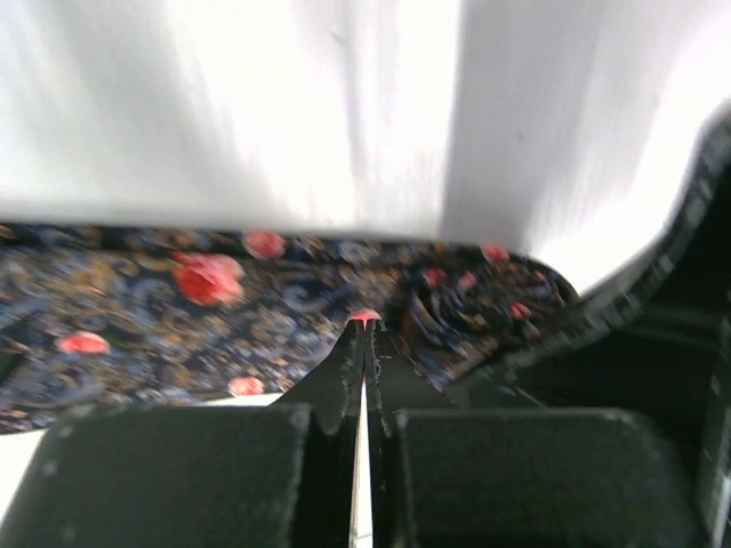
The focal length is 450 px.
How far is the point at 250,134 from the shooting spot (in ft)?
0.39

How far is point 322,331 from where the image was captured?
14.9 centimetres

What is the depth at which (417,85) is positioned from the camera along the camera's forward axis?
126 millimetres

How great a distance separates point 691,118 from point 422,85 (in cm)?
11.1

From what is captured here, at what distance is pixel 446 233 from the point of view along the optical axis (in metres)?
0.16

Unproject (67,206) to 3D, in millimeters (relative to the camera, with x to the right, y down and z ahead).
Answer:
(-79, -18, 113)

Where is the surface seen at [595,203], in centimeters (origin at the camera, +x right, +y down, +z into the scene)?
(8.8, -2.8, 17.1)

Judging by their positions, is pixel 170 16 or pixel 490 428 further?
pixel 170 16

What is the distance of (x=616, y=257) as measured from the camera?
0.628 feet

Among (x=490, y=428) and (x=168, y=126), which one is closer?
(x=490, y=428)

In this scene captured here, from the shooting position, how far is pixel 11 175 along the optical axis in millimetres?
107

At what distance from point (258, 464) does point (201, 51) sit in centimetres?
10.6

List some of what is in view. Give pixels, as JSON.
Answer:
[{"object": "tie", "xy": [171, 308]}]

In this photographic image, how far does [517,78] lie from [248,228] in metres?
0.09

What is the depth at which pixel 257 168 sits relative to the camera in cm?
12.4

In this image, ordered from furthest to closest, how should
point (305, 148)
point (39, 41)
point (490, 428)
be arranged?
point (305, 148)
point (39, 41)
point (490, 428)

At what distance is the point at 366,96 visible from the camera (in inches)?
4.87
